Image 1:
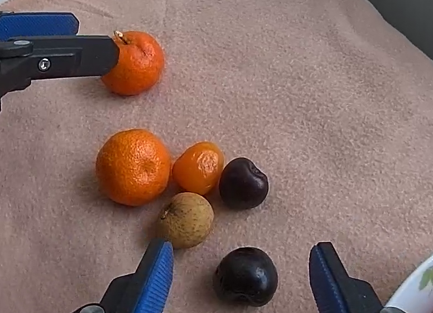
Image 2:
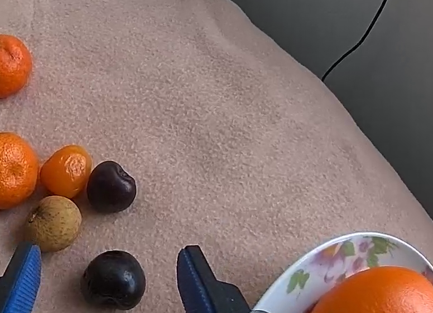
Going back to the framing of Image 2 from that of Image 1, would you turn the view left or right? right
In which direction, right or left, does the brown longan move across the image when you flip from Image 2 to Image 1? right
